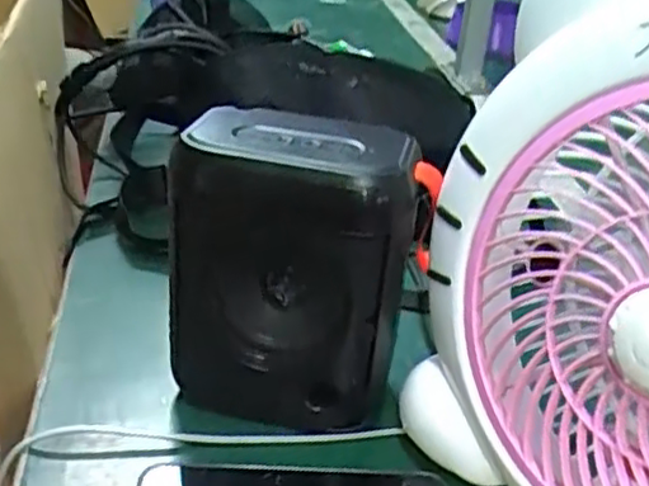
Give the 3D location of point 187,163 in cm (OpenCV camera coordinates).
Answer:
(-6.7, -3.9, 39.3)

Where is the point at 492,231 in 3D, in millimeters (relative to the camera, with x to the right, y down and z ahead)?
(73, -5, 354)

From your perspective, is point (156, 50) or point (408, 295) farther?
point (156, 50)

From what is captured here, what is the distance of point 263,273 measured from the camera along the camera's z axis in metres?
0.414

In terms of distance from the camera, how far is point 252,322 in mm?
426

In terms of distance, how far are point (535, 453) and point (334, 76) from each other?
1.243ft

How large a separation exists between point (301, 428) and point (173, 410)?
77 mm

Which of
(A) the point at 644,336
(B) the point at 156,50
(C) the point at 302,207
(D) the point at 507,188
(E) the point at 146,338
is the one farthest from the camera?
(B) the point at 156,50

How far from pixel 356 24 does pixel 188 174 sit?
24.00 inches

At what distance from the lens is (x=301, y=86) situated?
642mm

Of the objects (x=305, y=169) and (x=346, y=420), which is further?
(x=346, y=420)

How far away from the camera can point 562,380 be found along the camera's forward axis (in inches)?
12.88

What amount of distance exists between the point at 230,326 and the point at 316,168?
0.378 ft

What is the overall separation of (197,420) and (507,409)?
166mm

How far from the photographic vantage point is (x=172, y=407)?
1.473 feet

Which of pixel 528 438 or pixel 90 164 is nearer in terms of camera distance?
pixel 528 438

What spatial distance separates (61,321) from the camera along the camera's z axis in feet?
1.663

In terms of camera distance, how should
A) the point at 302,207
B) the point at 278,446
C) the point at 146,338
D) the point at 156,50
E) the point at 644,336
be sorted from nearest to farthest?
the point at 644,336 < the point at 302,207 < the point at 278,446 < the point at 146,338 < the point at 156,50

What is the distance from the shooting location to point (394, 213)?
14.96 inches

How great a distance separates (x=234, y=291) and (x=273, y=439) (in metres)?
0.081

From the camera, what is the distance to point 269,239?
0.402 metres

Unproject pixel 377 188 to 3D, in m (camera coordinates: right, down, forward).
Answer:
(0.025, -0.025, 0.371)

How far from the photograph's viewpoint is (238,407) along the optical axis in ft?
1.400
